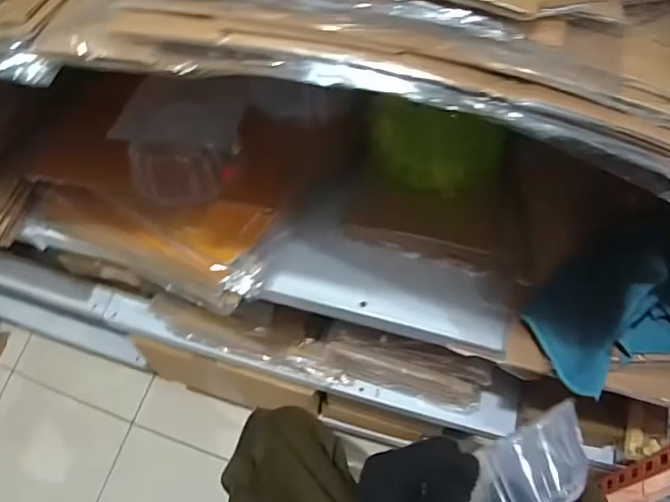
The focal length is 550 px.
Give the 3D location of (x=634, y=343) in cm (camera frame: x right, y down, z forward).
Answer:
(29.2, 7.9, 46.7)

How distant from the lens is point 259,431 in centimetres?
70.5

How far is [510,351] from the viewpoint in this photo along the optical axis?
49.6 cm

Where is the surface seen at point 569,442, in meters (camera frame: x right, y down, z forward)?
(0.153, 0.115, 0.312)

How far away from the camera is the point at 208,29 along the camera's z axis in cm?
25.6

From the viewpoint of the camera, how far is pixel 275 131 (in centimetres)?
61.2

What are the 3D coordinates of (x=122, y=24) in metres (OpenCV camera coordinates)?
(-0.109, -0.126, 0.264)

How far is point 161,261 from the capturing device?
590 mm

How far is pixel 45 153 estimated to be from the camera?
2.142 ft

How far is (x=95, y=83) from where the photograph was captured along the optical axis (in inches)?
26.42

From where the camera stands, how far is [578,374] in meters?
0.450

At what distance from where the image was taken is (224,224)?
569mm
